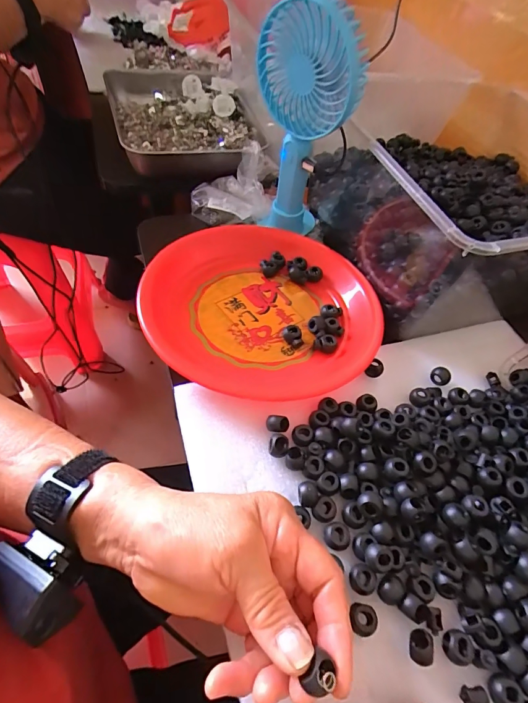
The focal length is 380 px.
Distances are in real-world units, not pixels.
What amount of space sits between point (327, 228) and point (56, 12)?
0.689 meters

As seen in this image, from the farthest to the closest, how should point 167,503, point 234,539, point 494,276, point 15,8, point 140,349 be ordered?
point 140,349 → point 15,8 → point 494,276 → point 167,503 → point 234,539

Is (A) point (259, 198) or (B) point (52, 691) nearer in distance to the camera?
(B) point (52, 691)

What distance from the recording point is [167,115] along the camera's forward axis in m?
0.582

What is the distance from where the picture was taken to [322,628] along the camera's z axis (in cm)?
19.1

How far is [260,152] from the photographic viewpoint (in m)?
0.481

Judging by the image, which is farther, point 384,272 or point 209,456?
point 384,272

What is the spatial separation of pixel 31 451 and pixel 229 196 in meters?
0.350

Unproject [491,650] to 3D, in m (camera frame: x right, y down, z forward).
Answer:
(0.140, 0.184, 0.232)

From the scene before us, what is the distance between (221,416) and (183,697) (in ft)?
1.105

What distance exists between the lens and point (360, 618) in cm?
23.4

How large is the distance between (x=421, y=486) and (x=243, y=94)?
0.627 meters

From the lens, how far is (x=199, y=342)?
1.125ft

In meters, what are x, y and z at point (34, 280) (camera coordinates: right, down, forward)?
(-0.449, -0.140, 0.738)

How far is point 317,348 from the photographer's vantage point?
0.359 metres

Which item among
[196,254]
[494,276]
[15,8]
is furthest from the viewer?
[15,8]

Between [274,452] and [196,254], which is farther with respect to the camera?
[196,254]

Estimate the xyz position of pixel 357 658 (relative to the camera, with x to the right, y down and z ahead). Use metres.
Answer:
(0.058, 0.190, 0.233)

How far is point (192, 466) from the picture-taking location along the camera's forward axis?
0.287m

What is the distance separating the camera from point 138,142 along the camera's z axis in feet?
1.736

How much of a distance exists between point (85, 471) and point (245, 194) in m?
0.372

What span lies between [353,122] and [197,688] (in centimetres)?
76.1

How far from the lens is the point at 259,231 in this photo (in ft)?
1.435
